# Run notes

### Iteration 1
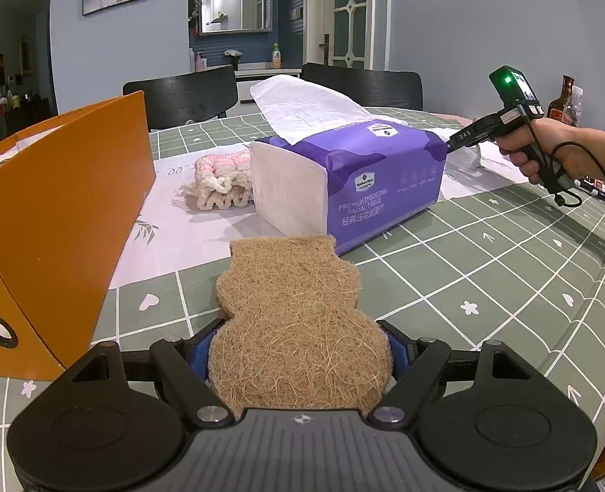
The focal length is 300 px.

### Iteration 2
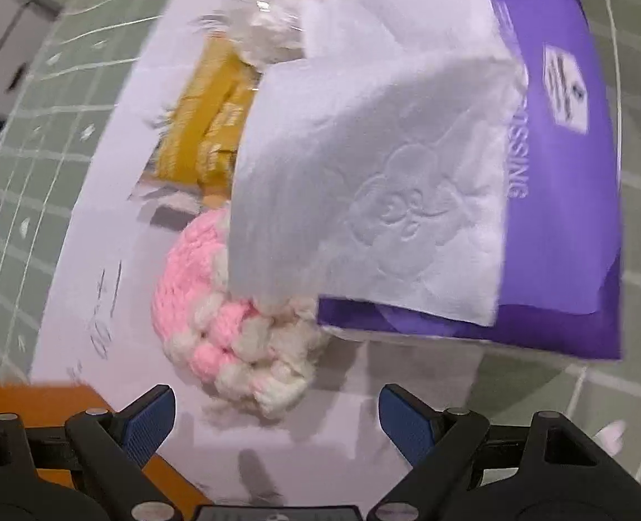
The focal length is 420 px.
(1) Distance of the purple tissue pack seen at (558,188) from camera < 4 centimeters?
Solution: no
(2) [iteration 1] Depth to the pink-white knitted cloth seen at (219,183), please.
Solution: I'd say 25.7 centimeters.
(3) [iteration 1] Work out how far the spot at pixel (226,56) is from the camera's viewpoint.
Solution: Approximately 193.2 centimeters.
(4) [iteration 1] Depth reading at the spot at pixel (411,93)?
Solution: It's roughly 83.0 centimeters from the lens.
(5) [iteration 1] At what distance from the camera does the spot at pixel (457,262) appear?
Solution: Close to 21.4 centimeters.
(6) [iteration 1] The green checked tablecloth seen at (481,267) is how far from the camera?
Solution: Estimated at 20.8 centimeters.
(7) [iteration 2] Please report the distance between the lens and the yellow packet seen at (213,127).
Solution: About 19.3 centimeters from the camera.
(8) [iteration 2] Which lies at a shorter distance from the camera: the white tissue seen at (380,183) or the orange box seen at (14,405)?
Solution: The closer one is the white tissue.
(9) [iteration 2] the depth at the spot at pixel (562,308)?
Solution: Estimated at 8.5 centimeters.
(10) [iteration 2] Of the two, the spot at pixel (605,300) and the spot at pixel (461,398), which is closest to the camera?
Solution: The nearer one is the spot at pixel (605,300).
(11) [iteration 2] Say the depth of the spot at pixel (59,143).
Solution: About 29.2 centimeters from the camera.
